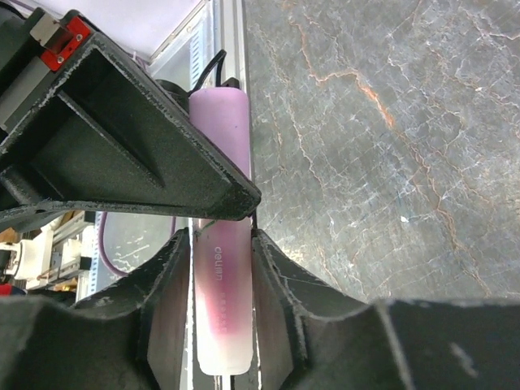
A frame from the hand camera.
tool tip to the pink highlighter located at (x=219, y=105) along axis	3.5 cm
